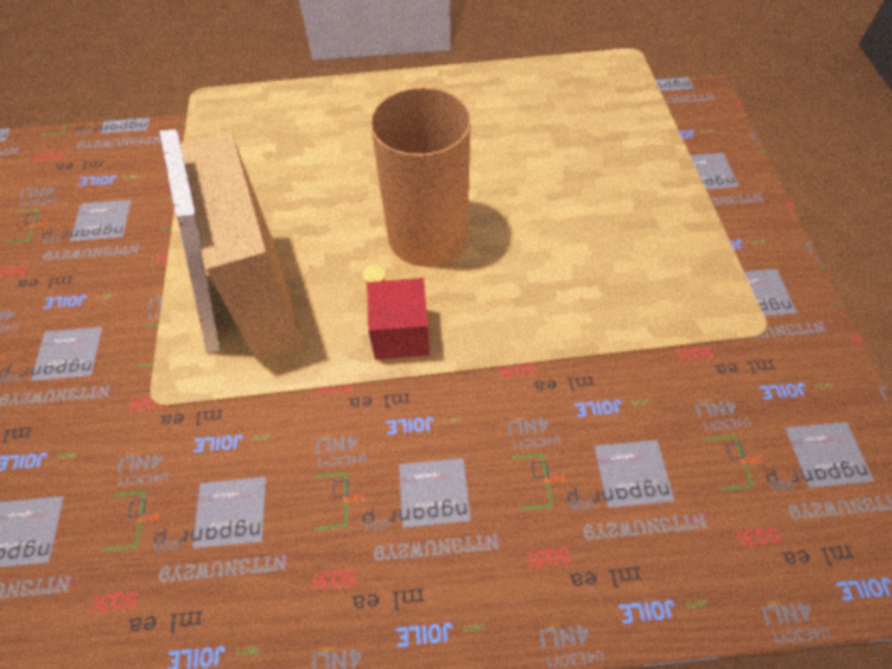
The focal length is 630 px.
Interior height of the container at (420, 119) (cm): 13.6
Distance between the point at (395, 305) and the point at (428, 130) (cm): 16.6
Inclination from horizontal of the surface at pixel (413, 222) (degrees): 90
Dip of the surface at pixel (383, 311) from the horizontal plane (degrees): 0
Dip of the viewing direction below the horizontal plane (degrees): 58
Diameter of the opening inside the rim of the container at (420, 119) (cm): 7.9
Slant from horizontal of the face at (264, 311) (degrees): 90
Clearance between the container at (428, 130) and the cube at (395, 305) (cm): 4.8
